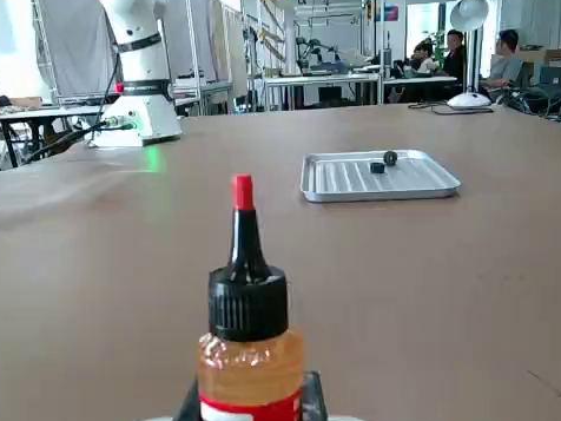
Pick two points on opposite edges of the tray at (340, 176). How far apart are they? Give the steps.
Real size ~ 20.0 cm
Edges: (301, 178), (447, 172)
Apparent size = sqrt((447 - 301)**2 + (178 - 172)**2) = 146 px
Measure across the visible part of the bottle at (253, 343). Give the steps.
Real size ~ 2.7 cm
Edges: (199, 343), (302, 343)
Apparent size = 302 - 199 = 103 px
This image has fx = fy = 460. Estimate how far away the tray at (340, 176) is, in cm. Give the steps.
Depth = focal length * real size / apparent size = 460 * 20.0 / 146 = 63.0 cm
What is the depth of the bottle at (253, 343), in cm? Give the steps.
Depth = focal length * real size / apparent size = 460 * 2.7 / 103 = 12.1 cm
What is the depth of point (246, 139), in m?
1.104
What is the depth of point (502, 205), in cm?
51.1
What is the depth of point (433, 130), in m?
1.061
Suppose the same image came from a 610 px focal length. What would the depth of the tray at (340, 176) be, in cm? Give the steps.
Depth = focal length * real size / apparent size = 610 * 20.0 / 146 = 83.6 cm
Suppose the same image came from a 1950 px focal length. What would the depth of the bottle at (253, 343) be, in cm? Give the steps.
Depth = focal length * real size / apparent size = 1950 * 2.7 / 103 = 51.1 cm
